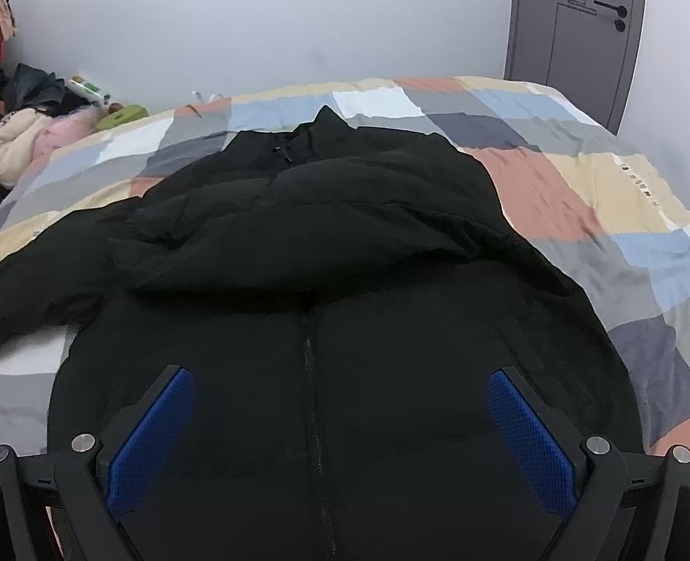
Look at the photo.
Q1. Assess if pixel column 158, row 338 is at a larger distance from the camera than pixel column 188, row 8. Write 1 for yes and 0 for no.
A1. 0

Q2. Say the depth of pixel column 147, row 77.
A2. Pixel column 147, row 77 has a depth from the camera of 1.424 m.

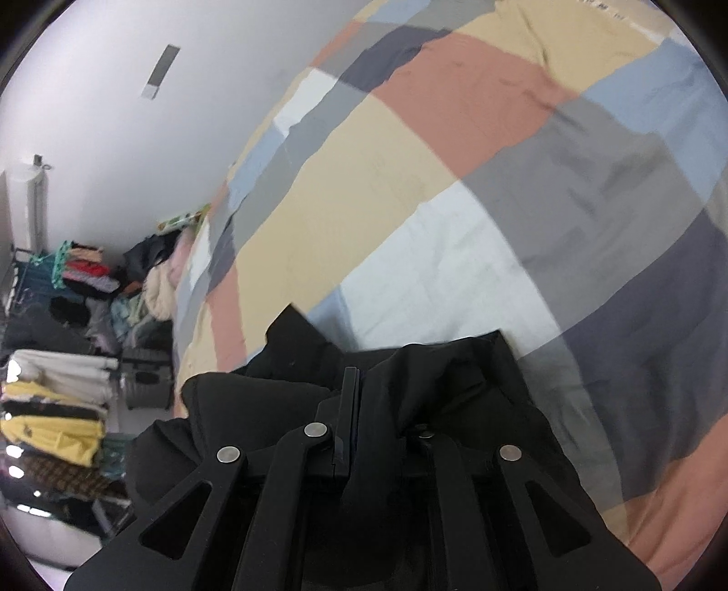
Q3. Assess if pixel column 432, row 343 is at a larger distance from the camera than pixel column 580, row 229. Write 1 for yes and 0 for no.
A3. 1

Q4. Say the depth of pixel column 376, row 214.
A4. Pixel column 376, row 214 has a depth from the camera of 0.295 m.

